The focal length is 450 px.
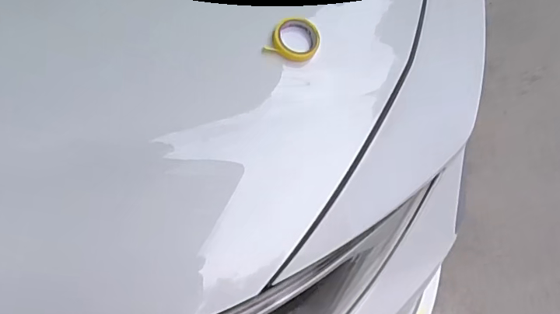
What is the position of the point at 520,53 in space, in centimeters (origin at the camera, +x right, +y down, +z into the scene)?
(82.1, -35.4, 154.9)

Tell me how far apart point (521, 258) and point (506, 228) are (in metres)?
0.081

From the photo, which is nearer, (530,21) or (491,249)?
(491,249)

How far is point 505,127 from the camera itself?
155.3 centimetres

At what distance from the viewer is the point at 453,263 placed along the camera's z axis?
111.9 cm

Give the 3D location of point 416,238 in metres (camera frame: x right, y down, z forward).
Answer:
(0.171, 0.103, 0.568)

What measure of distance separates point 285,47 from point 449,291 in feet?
2.809

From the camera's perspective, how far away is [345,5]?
0.973 meters

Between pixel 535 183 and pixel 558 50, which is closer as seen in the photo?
pixel 535 183

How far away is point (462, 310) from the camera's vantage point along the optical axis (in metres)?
1.068

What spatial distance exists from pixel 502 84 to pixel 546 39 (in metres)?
0.190

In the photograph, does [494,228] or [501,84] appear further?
[501,84]

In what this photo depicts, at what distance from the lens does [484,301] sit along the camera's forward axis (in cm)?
109.0

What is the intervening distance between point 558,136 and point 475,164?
0.914 ft

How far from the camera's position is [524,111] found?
1.553 m

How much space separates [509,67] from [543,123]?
0.737 ft

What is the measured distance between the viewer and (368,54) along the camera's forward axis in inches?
32.92

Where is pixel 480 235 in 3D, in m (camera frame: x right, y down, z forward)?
(0.515, 0.201, 1.168)

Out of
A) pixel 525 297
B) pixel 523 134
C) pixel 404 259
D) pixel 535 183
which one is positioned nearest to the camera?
pixel 404 259

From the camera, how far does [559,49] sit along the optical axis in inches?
58.69

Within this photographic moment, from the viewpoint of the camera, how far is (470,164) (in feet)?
4.538

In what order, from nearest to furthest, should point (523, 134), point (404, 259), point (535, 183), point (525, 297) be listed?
point (404, 259) < point (525, 297) < point (535, 183) < point (523, 134)

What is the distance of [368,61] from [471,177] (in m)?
0.671
